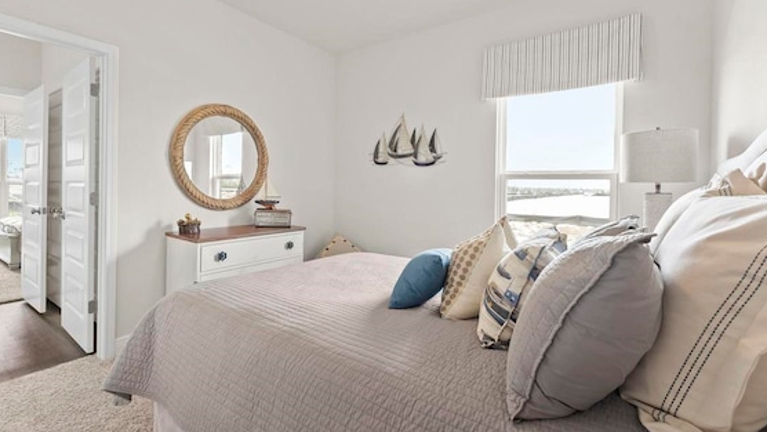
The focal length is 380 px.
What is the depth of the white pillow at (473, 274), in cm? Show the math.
Opposite edges: (504, 216), (447, 319)
Actual size ≈ 42.6 cm
Size in pixels = √((504 - 447)² + (319 - 216)²) = 118 px
Distance from the camera = focal length × actual size / size in pixels = 380 × 42.6 / 118 = 137.2 cm
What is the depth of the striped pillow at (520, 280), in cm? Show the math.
Opposite edges: (555, 229), (483, 347)
Actual size ≈ 41.0 cm
Size in pixels = √((555 - 483)² + (347 - 229)²) = 138 px
Distance from the camera = focal length × actual size / size in pixels = 380 × 41.0 / 138 = 112.9 cm
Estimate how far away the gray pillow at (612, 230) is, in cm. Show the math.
Opposite edges: (578, 240), (639, 225)
Actual size ≈ 17.1 cm
Size in pixels = √((639 - 578)² + (240 - 225)²) = 63 px
Distance from the camera = focal length × actual size / size in pixels = 380 × 17.1 / 63 = 103.1 cm
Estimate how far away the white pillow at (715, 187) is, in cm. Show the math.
Opposite edges: (654, 232), (765, 170)
Actual size ≈ 38.0 cm
Size in pixels = √((765 - 654)² + (232 - 170)²) = 127 px
Distance from the camera = focal length × actual size / size in pixels = 380 × 38.0 / 127 = 113.7 cm
